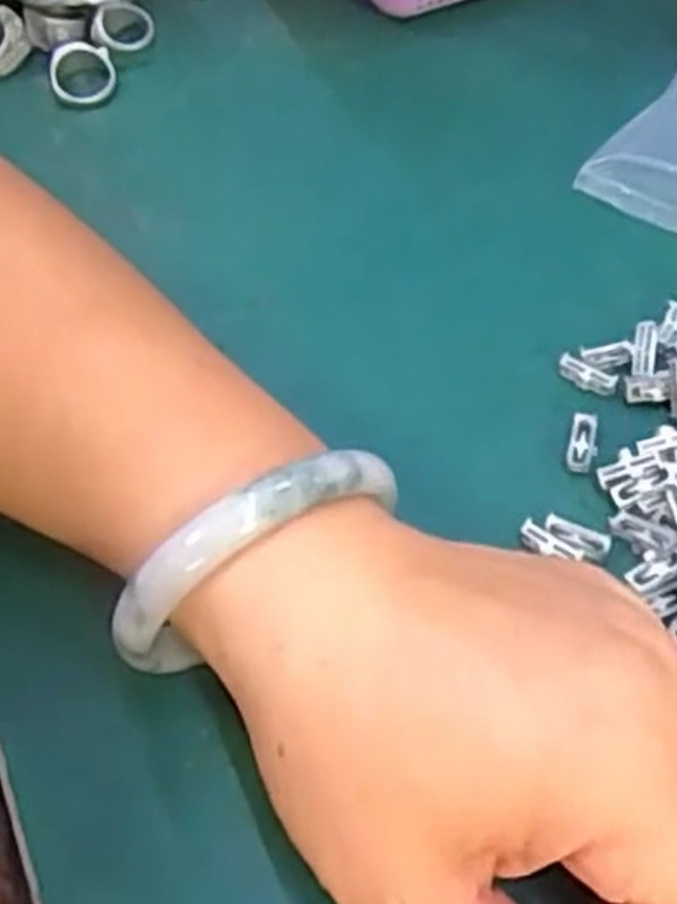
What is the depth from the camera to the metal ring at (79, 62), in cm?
37.4
